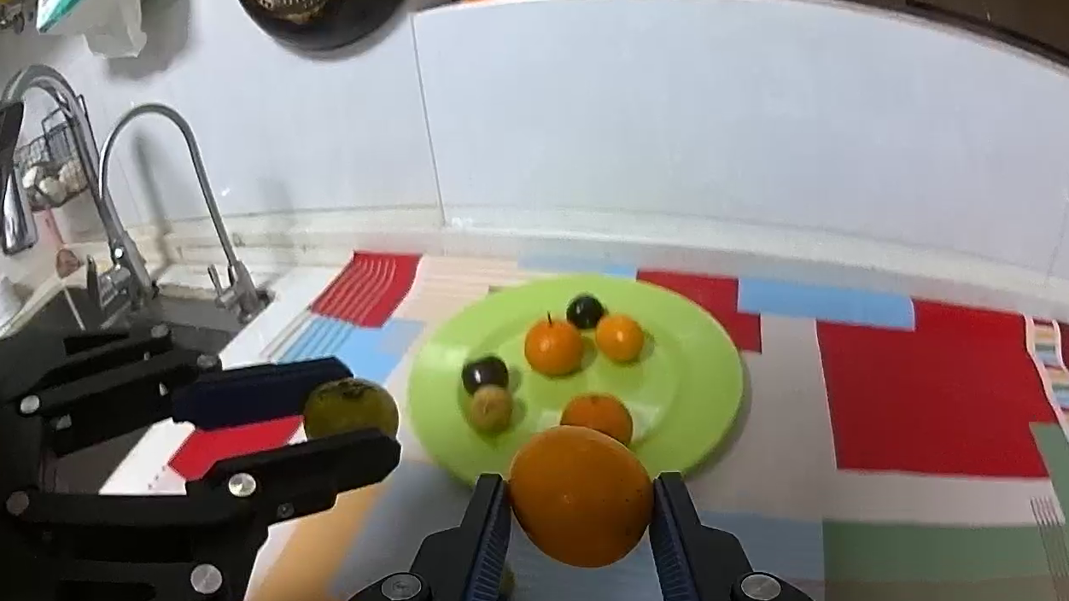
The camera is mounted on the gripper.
Relative to the round lime-green plate @ (x=682, y=393), the green fruit @ (x=346, y=405) in camera depth is closer.
Carrying the green fruit @ (x=346, y=405) to the orange @ (x=578, y=489) means a horizontal move to the right in the frame.
the depth move for the green fruit @ (x=346, y=405) to reach the sink tap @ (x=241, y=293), relative to the camera, is farther
